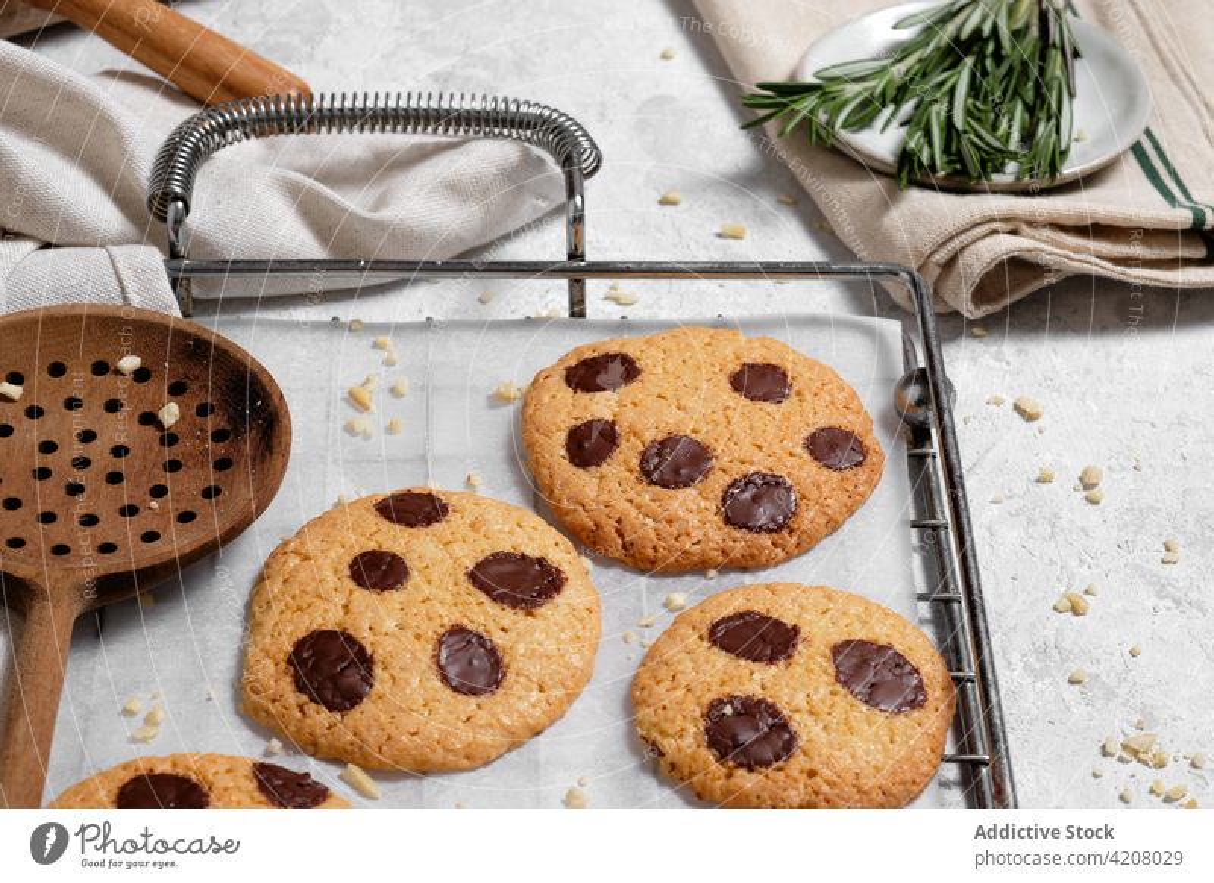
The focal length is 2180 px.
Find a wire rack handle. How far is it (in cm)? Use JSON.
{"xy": [375, 120], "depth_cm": 59.3}
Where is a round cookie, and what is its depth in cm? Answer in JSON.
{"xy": [698, 449], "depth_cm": 54.4}
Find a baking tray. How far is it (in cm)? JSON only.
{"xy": [575, 161], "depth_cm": 58.5}
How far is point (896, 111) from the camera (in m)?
0.638
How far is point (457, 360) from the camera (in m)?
0.579
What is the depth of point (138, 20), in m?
0.648
